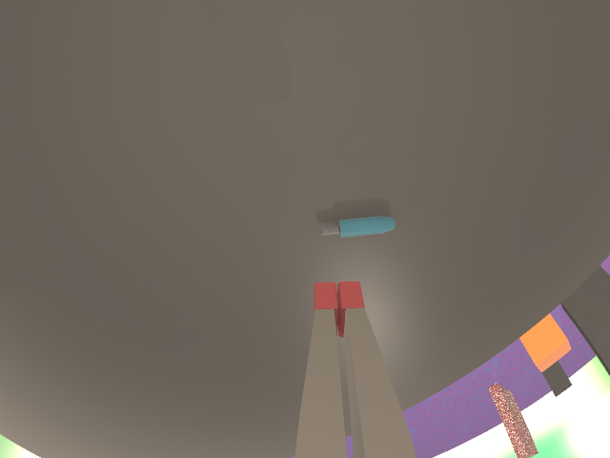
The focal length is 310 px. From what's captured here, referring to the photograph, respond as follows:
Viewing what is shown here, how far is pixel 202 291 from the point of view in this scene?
20.4 cm

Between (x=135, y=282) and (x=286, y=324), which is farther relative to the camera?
(x=286, y=324)

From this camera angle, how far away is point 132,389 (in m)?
0.28

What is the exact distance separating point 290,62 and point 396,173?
0.269ft

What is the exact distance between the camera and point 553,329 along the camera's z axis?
122.7 cm

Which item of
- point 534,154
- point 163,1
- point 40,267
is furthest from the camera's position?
point 40,267

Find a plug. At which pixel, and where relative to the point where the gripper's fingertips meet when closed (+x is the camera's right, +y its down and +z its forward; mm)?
(359, 226), offset (17, -31, 39)

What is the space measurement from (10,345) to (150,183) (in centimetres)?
35.2

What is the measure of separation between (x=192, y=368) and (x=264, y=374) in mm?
68

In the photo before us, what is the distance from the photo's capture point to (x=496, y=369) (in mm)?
2012

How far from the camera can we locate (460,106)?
0.14 m

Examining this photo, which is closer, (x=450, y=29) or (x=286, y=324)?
(x=450, y=29)

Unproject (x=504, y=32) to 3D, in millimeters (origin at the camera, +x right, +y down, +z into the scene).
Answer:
(110, -108, 121)

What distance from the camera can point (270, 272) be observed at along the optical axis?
0.20 metres

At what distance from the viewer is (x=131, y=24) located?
11.2 cm

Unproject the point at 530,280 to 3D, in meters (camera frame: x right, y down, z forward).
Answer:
(0.202, 0.046, 0.224)

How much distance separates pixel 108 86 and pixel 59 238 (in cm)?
11.8

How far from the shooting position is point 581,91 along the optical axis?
0.14 meters
